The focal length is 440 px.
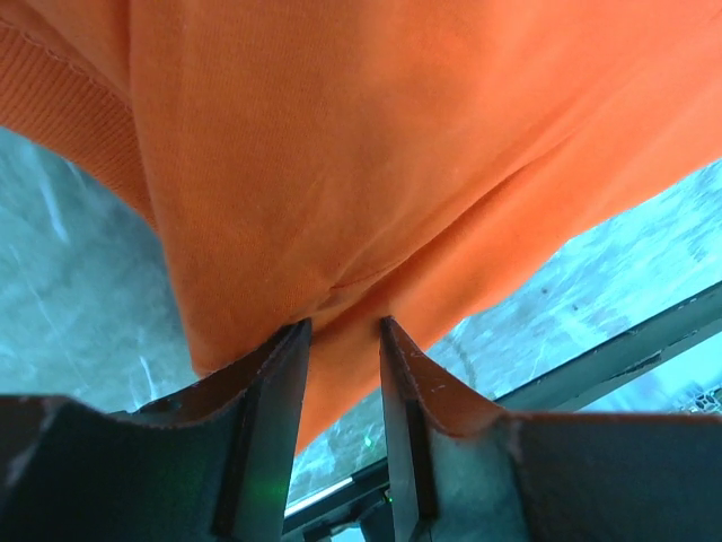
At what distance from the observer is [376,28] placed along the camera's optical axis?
8.3cm

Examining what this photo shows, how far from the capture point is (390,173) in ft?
0.36

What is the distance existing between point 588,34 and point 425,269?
0.08 metres

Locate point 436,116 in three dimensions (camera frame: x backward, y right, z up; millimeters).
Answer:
(-103, 18, 37)

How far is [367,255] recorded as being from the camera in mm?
129

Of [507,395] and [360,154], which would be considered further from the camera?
[507,395]

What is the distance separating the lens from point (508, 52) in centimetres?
10.0

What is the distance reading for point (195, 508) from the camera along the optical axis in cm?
5.6

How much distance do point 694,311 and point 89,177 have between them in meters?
0.40

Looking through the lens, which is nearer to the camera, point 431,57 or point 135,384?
point 431,57

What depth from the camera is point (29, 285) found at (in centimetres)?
10.1

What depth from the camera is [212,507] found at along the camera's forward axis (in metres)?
0.06

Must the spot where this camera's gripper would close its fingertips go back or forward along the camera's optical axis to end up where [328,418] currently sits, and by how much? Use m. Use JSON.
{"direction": "forward", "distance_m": 0.031}

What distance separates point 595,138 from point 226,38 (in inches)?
4.66

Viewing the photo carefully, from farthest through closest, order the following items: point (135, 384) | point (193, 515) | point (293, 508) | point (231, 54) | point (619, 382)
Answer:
point (619, 382)
point (293, 508)
point (135, 384)
point (231, 54)
point (193, 515)

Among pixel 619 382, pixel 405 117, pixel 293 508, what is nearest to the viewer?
pixel 405 117

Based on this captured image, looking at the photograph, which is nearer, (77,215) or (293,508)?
(77,215)

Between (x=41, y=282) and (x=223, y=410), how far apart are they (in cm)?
6.5

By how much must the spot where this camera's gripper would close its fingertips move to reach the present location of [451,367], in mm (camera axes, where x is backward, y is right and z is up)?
(-84, 55, -32)

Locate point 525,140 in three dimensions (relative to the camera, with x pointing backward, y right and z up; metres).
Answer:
(-0.122, 0.046, 0.037)

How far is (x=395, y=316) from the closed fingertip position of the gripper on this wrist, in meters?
0.02

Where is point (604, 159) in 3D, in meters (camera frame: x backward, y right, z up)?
(-0.147, 0.082, 0.038)

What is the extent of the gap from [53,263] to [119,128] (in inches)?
1.56

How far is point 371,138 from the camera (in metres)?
0.10

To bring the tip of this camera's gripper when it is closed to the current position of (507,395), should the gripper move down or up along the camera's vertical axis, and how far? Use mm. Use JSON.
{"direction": "down", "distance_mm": 67}

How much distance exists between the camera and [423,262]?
0.14 m

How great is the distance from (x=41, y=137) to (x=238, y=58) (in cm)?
3.8
